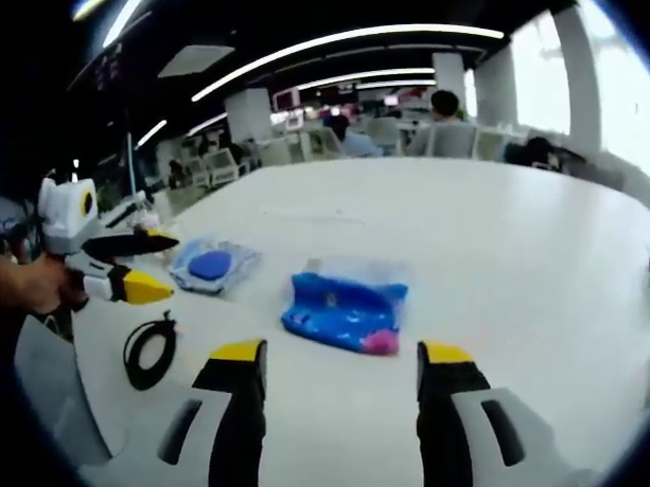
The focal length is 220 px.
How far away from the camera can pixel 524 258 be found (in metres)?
0.240

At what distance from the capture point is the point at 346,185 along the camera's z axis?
0.635 meters

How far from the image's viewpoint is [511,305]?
7.43 inches

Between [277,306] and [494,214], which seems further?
[494,214]

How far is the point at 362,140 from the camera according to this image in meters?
1.998

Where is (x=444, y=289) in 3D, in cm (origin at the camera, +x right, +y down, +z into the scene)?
(14.5, 5.6, 24.2)

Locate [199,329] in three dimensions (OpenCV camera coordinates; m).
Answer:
(-0.171, 0.116, 0.254)

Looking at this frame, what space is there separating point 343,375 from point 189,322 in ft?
0.752

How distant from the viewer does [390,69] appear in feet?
13.732

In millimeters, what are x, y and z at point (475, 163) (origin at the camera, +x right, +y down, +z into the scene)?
(581, -315, 691)

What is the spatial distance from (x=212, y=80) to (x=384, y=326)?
575.0cm

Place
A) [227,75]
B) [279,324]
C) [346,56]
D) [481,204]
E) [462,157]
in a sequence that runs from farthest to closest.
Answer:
[346,56] → [227,75] → [462,157] → [481,204] → [279,324]

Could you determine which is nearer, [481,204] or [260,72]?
[481,204]

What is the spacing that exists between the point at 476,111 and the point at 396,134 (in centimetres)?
348.4

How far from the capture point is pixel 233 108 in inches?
189.96

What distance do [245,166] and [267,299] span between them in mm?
3467

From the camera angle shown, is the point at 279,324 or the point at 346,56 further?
the point at 346,56

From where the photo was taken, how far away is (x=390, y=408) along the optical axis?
0.143 m

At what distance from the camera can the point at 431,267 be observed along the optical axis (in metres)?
0.280

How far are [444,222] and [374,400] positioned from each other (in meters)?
0.327

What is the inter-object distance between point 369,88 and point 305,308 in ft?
19.693

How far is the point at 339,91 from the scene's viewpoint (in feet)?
9.101

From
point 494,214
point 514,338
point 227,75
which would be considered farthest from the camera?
point 227,75
